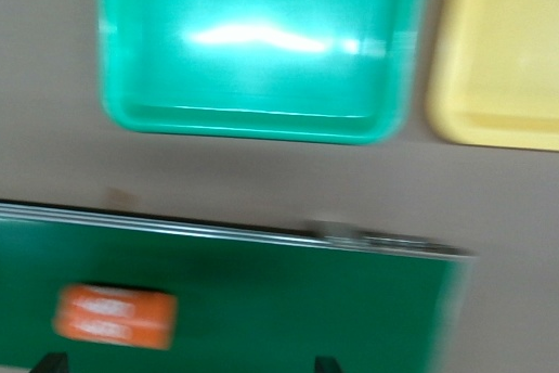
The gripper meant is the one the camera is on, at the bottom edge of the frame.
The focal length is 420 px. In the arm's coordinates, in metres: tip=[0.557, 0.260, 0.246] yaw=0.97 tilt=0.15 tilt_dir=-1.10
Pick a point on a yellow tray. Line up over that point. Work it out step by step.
Yellow tray: at (497, 85)
Spot straight below the gripper: (223, 231)
Offset right in the picture: about 0.235 m
Offset up in the picture: about 0.115 m
Picture right, in the arm's axes = (cos(yaw), sin(yaw)) = (cos(0.97), sin(0.97)) = (0.565, 0.825)
Picture up, in the arm's axes = (-sin(yaw), cos(yaw)) = (-0.825, 0.565)
Move = offset right * picture right + offset up * picture up = 0.235 * (0.565, 0.825) + 0.115 * (-0.825, 0.565) = (0.038, 0.259) m
New position = tip + move = (0.557, 0.260) + (0.038, 0.259) = (0.595, 0.519) m
Distance to move = sqrt(0.038^2 + 0.259^2) = 0.262 m
Lined up before moving (within 0.02 m)? 0.262 >= 0.02, so no
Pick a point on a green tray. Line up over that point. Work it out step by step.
Green tray: at (259, 44)
Spot straight below the gripper: (223, 231)
Offset right in the picture: about 0.030 m
Offset up in the picture: about 0.150 m
Picture right, in the arm's axes = (cos(yaw), sin(yaw)) = (cos(0.97), sin(0.97)) = (0.565, 0.825)
Picture up, in the arm's axes = (-sin(yaw), cos(yaw)) = (-0.825, 0.565)
Move = offset right * picture right + offset up * picture up = 0.030 * (0.565, 0.825) + 0.150 * (-0.825, 0.565) = (-0.107, 0.109) m
New position = tip + move = (0.557, 0.260) + (-0.107, 0.109) = (0.450, 0.369) m
Distance to move = sqrt((-0.107)^2 + 0.109^2) = 0.153 m
Lined up before moving (within 0.02 m)? 0.153 >= 0.02, so no
